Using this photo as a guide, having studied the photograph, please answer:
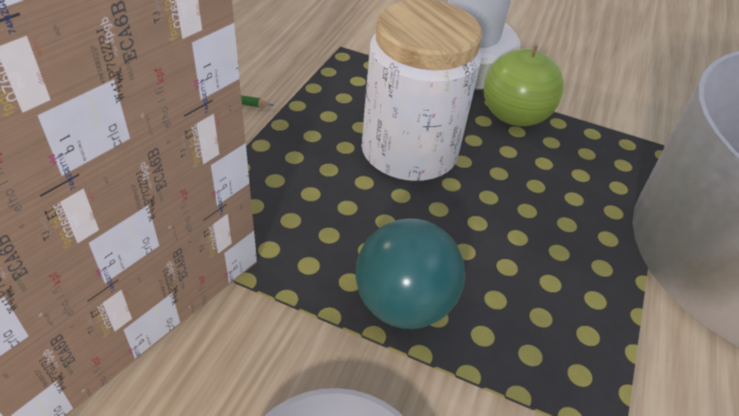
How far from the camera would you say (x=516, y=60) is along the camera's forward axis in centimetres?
49.6

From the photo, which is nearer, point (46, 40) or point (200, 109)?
point (46, 40)

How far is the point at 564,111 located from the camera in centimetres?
55.9

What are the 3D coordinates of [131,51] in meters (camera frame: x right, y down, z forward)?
(-0.096, -0.063, 0.240)

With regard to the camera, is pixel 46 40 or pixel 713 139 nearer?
pixel 46 40

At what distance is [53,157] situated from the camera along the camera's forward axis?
0.235 m

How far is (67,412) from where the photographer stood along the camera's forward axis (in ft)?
1.052

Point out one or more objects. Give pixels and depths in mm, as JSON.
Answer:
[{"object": "jar", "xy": [420, 87], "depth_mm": 403}, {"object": "ball", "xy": [410, 273], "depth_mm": 333}]

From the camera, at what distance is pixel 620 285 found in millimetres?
415

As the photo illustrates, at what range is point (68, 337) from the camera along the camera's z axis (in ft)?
0.959

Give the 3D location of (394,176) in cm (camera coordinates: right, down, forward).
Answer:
(2.0, -2.5, 46.5)

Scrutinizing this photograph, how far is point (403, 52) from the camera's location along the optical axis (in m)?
0.393

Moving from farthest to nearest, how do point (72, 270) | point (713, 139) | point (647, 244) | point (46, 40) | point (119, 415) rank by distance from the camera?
point (647, 244), point (713, 139), point (119, 415), point (72, 270), point (46, 40)

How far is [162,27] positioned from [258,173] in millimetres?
224

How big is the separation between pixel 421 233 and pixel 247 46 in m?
0.341

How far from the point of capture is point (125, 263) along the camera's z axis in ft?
0.983

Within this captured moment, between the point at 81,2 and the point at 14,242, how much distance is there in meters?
0.100

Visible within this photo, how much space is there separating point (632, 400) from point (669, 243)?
0.111 metres
